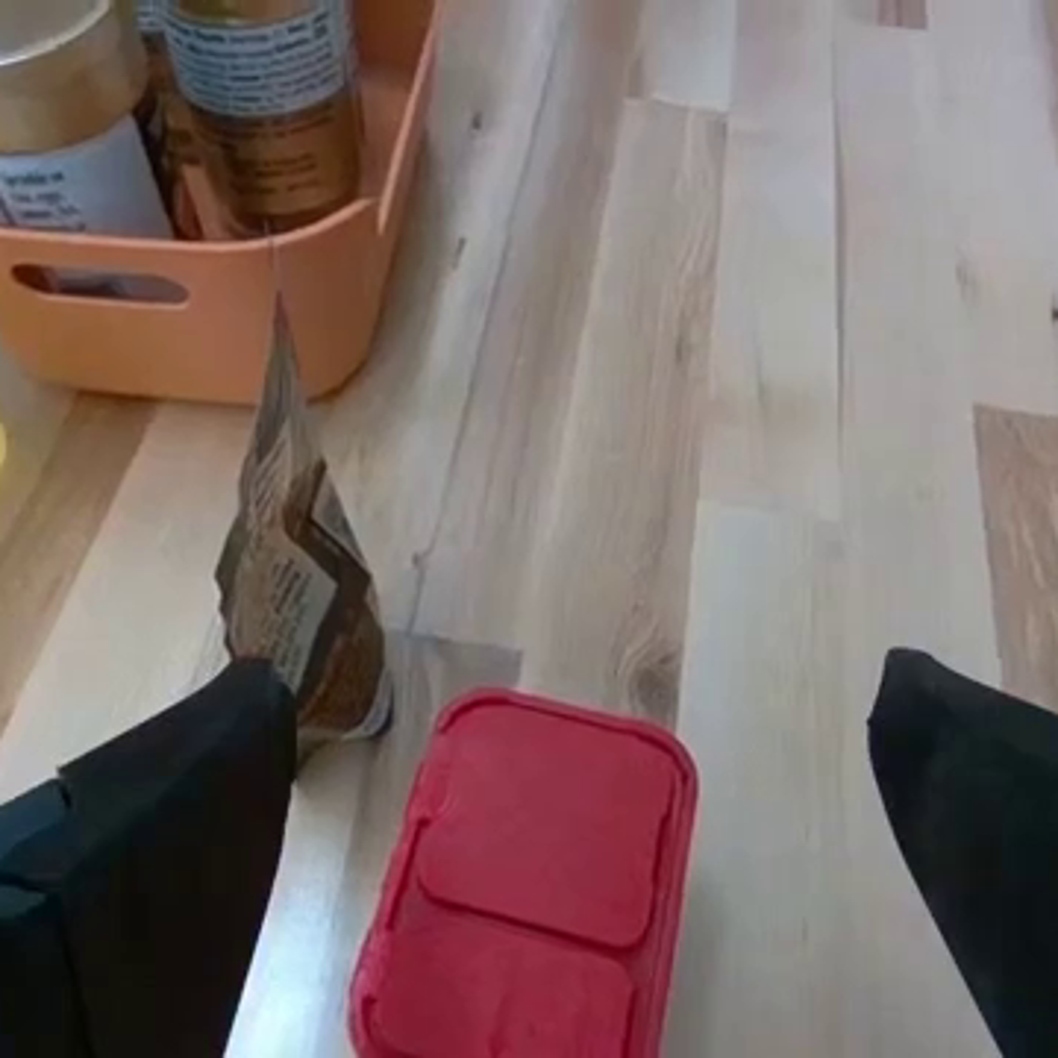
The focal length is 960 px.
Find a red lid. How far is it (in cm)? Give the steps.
Position in the image: (527, 921)
Edge pixels: (392, 867), (677, 912)
Size in the image = √((677 - 392)² + (912 - 867)²) = 289 px
True size ≈ 4.7 cm
Distance = focal length · true size / size in the image = 960 · 4.7 / 289 = 15.6 cm
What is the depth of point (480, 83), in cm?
41.1
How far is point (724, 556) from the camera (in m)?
0.285
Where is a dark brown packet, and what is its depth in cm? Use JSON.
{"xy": [298, 603], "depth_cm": 20.9}
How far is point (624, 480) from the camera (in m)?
0.299
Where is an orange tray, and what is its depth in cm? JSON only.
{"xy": [180, 351], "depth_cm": 28.2}
